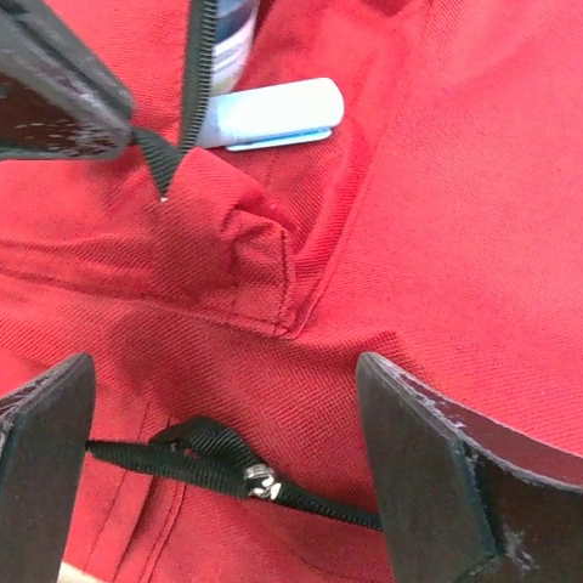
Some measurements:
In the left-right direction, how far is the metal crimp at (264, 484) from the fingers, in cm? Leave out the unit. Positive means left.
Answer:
-1.0
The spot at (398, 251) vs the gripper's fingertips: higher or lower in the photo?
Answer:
higher
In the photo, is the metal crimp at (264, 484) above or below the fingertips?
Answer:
below
